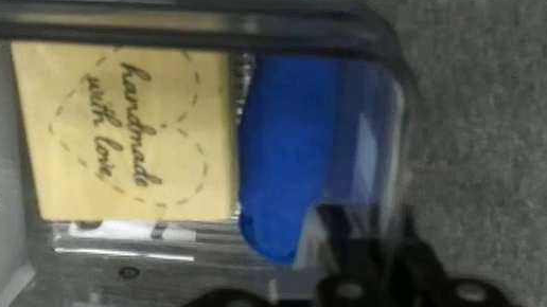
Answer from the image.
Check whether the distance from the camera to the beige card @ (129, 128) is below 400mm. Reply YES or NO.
YES.

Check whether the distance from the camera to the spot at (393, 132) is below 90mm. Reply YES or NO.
NO.

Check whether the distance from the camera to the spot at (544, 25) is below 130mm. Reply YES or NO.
NO.

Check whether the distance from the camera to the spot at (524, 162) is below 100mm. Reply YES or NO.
NO.

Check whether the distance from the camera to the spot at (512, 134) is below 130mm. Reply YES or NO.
NO.

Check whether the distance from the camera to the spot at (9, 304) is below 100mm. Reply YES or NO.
NO.

